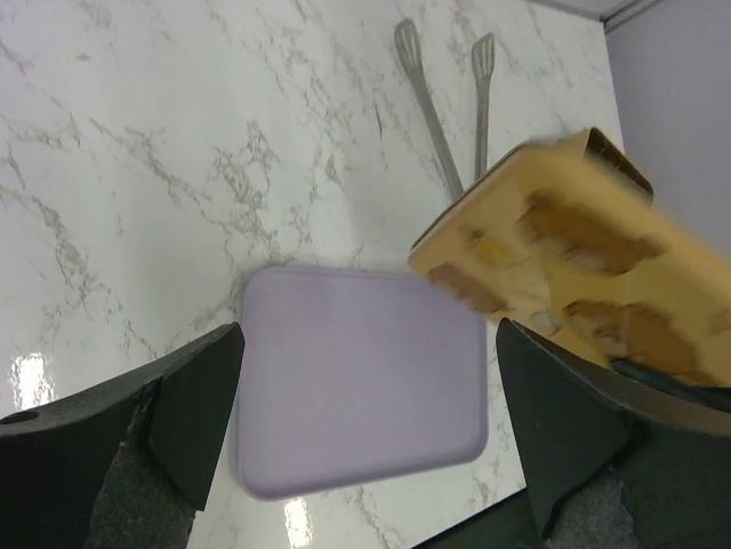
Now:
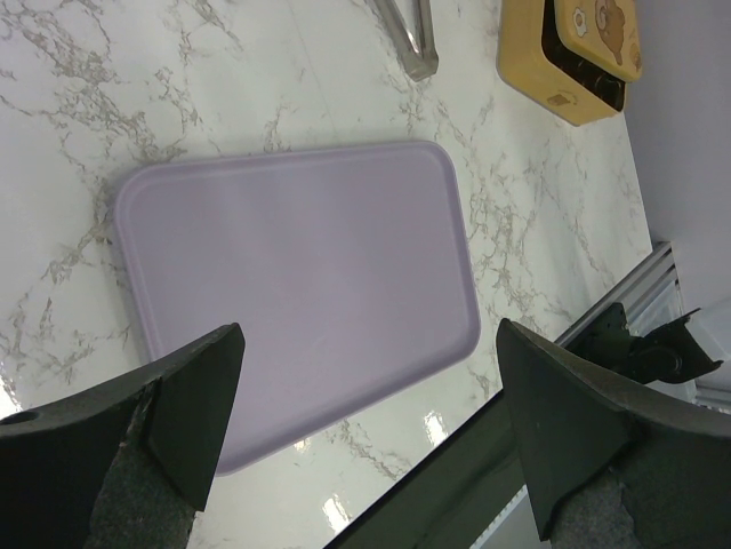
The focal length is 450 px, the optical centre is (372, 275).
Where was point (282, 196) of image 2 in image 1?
[353, 302]
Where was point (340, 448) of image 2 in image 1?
[353, 511]
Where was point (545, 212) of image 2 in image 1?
hidden
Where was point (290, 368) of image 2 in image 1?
[330, 432]
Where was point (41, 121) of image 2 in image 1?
[218, 228]
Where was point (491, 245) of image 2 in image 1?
hidden
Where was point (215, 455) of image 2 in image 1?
on the gripper
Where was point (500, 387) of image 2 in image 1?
[498, 498]
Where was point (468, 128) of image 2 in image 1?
hidden
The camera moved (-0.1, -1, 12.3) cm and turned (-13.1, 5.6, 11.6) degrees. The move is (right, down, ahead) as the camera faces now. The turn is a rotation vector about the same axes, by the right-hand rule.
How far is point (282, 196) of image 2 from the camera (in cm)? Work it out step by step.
Match in image 1: (353, 302)
Lens distortion: small
Without the rotation = (353, 302) rotated by (13.1, -5.6, -11.6) degrees = (304, 207)
Parallax in x = 304 - 282 = 22 px
Pixels from centre = 304 - 372 = -68 px
Depth = (focal length * move right - pixels from centre * move ahead) / parallax = (450 * (-0.1) - (-68) * 12.3) / 22 = (-45 - (-836.4)) / 22 = 791.4 / 22 = 36.0 cm
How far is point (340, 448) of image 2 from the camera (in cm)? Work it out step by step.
Match in image 1: (353, 511)
Lens distortion: small
Without the rotation = (353, 511) rotated by (13.1, -5.6, -11.6) degrees = (347, 397)
Parallax in y = 397 - 448 = -51 px
Pixels from centre = 397 - 275 = 122 px
Depth = (focal length * move down - pixels from centre * move ahead) / parallax = (450 * (-1) - 122 * 12.3) / (-51) = (-450 - 1500.6) / (-51) = -1950.6 / (-51) = 38.2 cm
